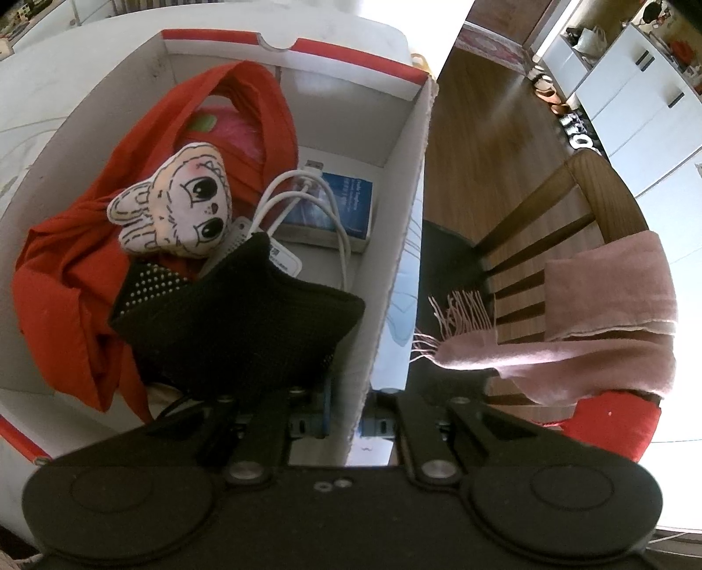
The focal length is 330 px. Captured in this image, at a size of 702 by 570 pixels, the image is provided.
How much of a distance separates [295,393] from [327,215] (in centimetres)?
12.7

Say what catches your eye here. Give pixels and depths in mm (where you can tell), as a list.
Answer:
- black glove (246, 316): 135 mm
- red cloth (79, 263): 116 mm
- box wall (395, 246): 122 mm
- white cable (307, 193)
- plush toy (180, 202): 116 mm

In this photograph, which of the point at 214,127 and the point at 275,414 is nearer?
the point at 275,414

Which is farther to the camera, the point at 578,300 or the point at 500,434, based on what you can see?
the point at 578,300

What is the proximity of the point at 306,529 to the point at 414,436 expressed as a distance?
0.035 metres

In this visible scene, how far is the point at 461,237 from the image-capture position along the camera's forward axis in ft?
2.108

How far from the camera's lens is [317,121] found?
22.8cm

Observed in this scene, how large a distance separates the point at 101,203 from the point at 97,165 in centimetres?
8.2

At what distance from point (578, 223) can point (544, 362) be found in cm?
22.8

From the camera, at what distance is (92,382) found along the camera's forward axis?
0.114 metres

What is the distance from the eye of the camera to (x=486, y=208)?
1.193 m

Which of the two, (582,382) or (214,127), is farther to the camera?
(582,382)

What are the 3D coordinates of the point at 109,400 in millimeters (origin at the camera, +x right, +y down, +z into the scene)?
(-114, 48, 123)

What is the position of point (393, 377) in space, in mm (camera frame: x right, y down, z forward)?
(33, 53, 219)

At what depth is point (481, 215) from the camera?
117.7 centimetres

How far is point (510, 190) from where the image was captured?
125.8 centimetres

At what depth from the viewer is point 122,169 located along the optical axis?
134 mm

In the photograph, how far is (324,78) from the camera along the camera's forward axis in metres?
0.186
